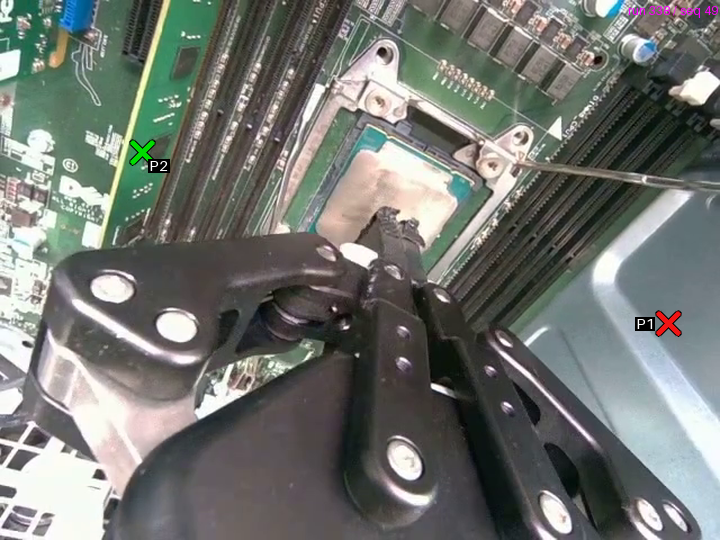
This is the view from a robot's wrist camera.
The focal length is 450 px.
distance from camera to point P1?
15.4 cm

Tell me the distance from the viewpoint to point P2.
13.4 cm

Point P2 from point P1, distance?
18.2 cm

